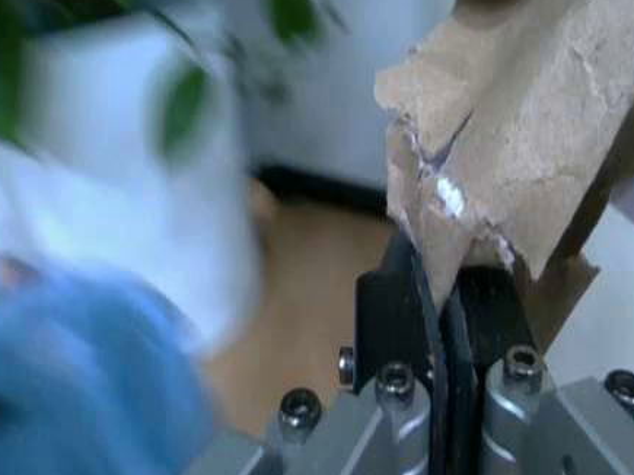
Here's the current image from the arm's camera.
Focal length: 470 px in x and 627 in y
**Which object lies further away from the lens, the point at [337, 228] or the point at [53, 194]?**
point at [337, 228]

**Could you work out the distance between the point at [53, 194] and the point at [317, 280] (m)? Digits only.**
0.459

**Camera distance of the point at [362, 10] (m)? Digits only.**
0.890

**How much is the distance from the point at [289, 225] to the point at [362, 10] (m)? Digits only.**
0.395

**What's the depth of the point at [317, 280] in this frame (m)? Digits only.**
0.944

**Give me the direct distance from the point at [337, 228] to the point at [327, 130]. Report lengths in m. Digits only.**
0.164

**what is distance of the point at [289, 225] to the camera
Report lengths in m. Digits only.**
1.102

